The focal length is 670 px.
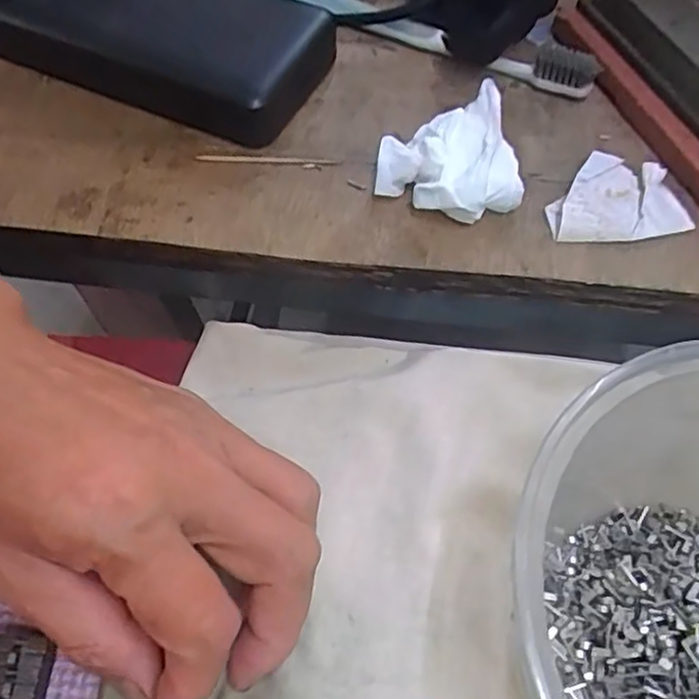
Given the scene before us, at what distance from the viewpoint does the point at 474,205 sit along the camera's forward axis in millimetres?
247

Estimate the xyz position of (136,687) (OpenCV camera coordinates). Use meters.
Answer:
(-0.059, 0.094, 0.185)

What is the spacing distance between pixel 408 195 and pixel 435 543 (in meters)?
0.14

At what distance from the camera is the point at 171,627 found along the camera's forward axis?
6.35 inches

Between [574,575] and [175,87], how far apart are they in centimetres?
24.1

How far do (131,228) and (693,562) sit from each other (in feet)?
0.76

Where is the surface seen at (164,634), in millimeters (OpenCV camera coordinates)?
(-45, 69, 162)

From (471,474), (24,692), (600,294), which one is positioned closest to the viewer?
(24,692)

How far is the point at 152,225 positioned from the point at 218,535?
13.8 centimetres

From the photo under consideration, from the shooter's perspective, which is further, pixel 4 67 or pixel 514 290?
pixel 4 67

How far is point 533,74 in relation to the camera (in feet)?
0.99

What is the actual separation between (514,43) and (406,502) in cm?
21.2

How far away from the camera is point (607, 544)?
0.22 m

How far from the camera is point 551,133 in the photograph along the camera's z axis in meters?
0.29

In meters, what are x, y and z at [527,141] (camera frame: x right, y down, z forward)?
(0.077, -0.089, 0.289)

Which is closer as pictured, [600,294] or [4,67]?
[600,294]

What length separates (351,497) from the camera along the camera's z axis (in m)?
0.23

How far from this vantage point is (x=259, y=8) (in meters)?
0.29

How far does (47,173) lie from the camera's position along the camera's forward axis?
27.4 centimetres

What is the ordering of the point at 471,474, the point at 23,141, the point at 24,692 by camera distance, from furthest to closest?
the point at 23,141 > the point at 471,474 > the point at 24,692

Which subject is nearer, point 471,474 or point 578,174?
point 471,474

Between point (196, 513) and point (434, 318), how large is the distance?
13.6 cm

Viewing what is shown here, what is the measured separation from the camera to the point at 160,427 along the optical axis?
0.18 m
